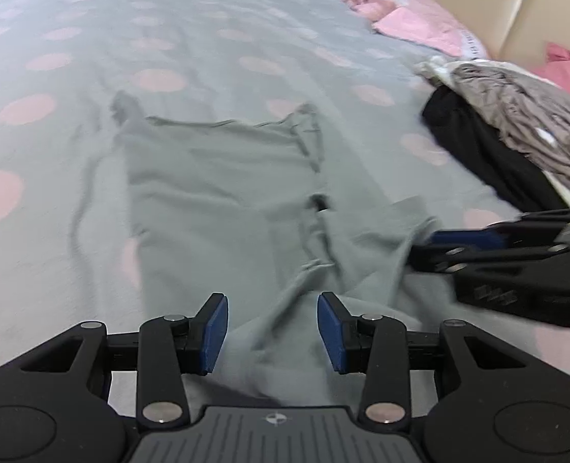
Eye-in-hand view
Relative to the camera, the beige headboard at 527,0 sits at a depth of 0.849 m.
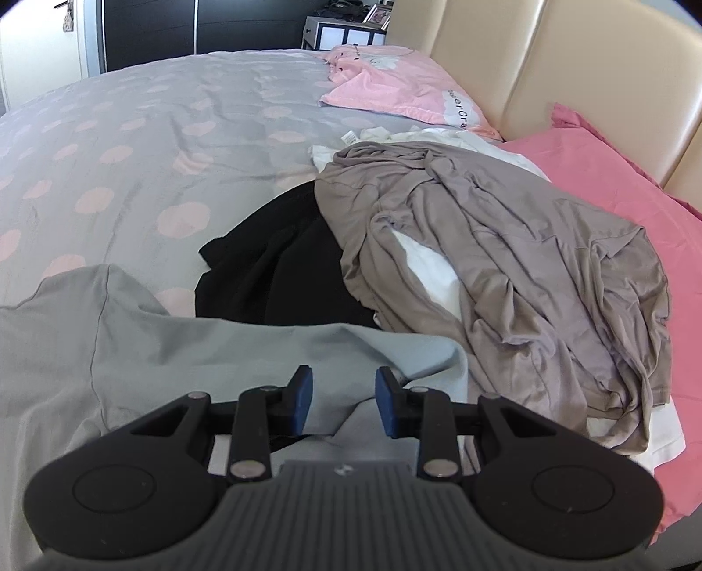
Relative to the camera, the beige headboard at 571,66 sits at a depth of 0.462 m.
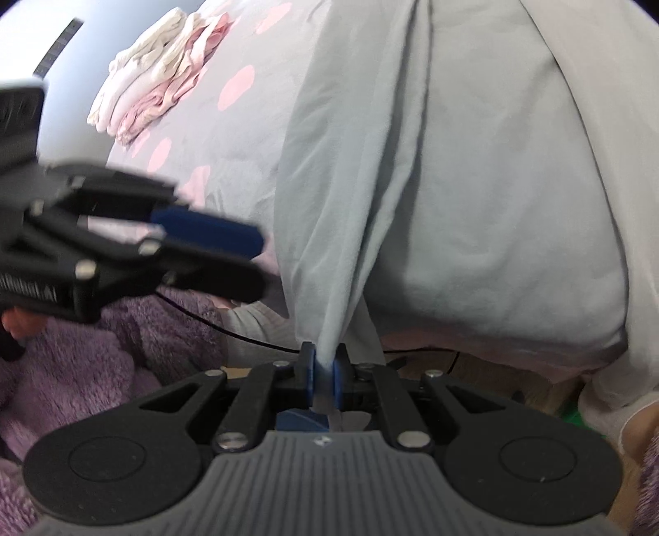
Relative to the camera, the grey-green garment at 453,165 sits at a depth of 0.164 m.
